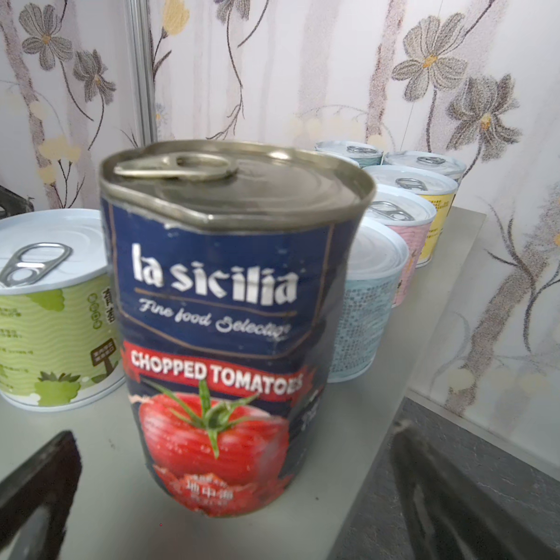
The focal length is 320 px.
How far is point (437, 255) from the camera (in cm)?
28.8
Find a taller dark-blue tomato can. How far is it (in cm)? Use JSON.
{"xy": [220, 329], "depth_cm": 7.4}
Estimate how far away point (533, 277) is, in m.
0.463
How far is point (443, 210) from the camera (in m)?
0.249
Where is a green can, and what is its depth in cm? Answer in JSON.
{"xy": [31, 315], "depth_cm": 11.8}
